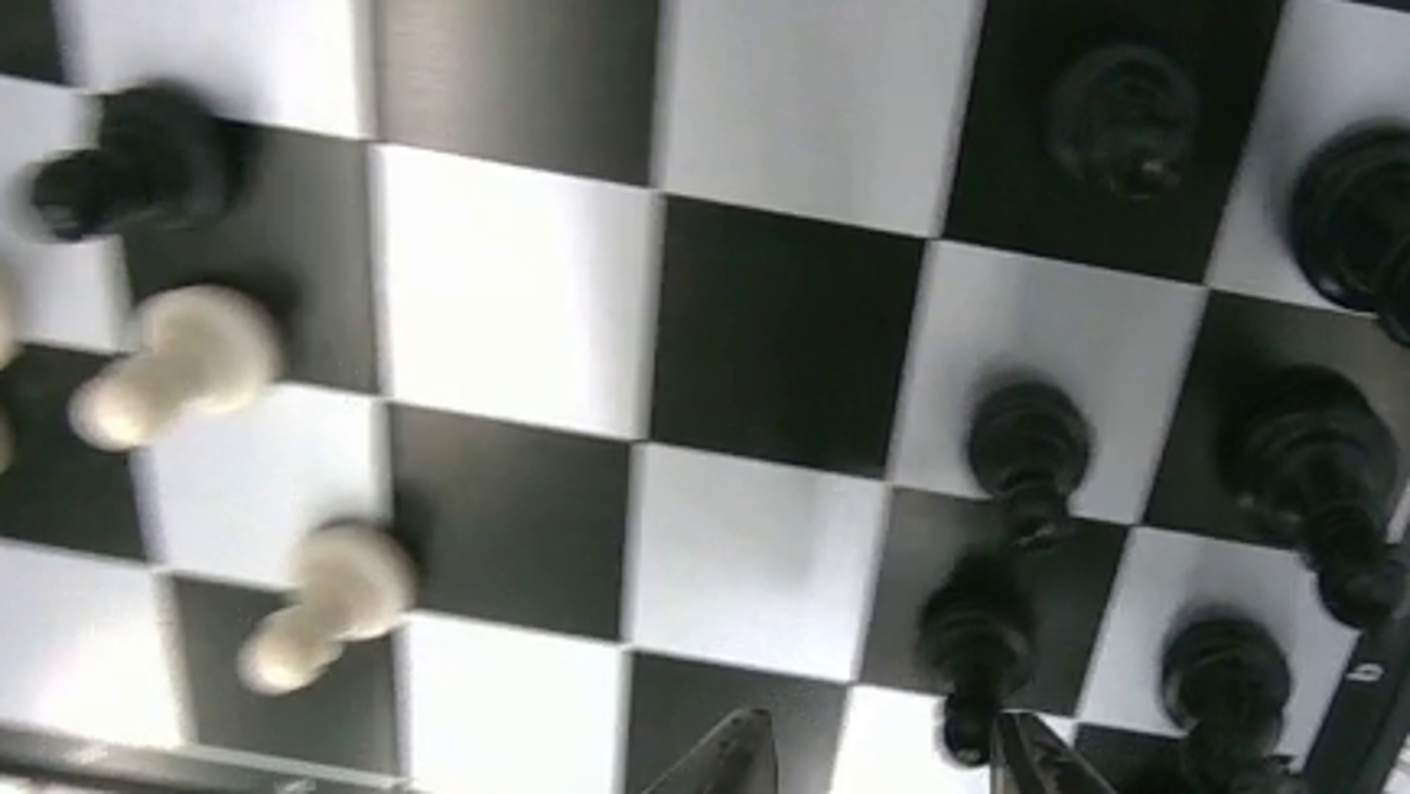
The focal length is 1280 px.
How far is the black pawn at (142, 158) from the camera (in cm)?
13.7
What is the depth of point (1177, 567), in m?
0.165
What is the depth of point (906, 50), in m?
0.134
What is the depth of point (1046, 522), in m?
0.137
